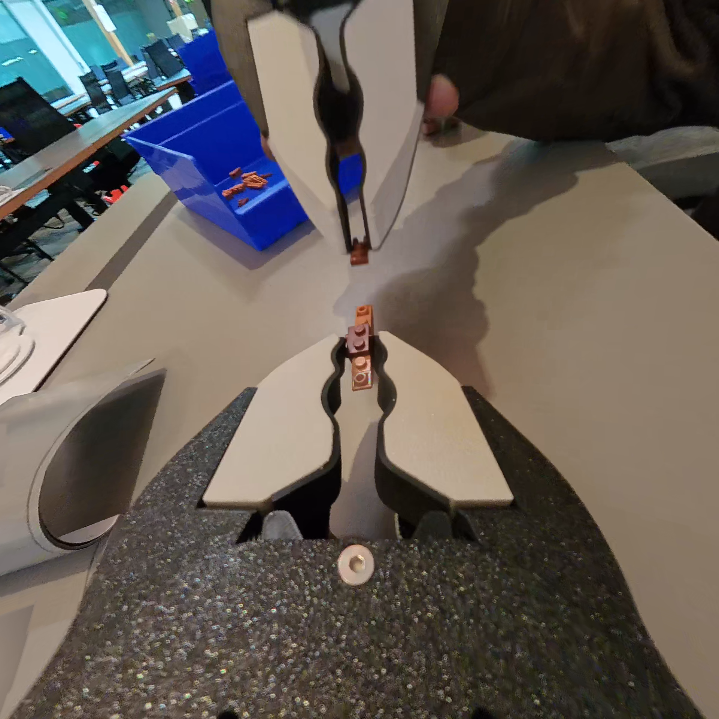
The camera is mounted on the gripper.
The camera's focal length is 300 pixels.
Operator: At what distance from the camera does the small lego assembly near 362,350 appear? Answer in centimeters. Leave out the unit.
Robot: 12.5
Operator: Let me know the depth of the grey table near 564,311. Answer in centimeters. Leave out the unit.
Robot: 19.5
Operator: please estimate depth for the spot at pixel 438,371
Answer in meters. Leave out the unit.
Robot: 0.101
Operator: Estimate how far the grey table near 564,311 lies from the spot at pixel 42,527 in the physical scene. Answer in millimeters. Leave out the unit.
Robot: 308
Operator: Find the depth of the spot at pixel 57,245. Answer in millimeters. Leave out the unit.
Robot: 2961
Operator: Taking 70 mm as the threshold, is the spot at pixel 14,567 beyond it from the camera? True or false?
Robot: True
